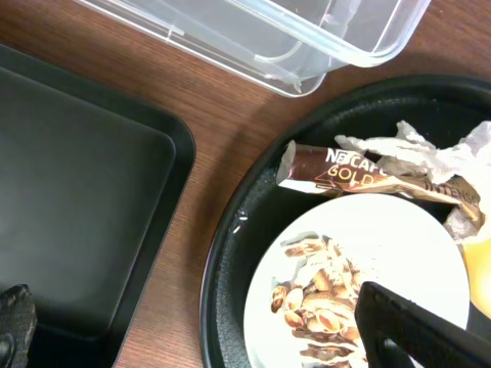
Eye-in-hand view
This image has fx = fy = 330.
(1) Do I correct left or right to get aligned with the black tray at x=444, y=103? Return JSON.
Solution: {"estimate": "right"}
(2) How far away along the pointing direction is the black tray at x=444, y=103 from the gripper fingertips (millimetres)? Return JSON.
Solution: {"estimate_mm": 209}
